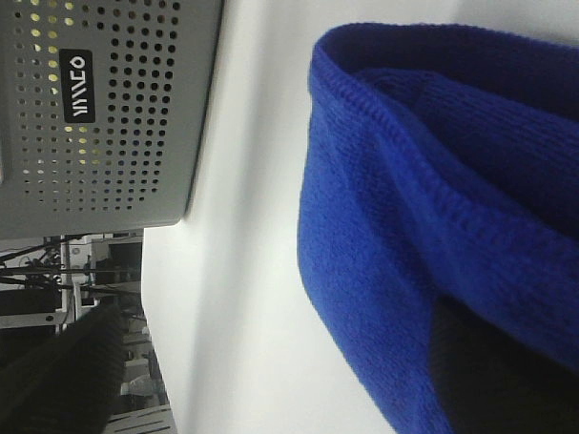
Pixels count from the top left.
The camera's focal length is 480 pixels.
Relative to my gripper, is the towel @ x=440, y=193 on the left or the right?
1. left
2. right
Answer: 2. right
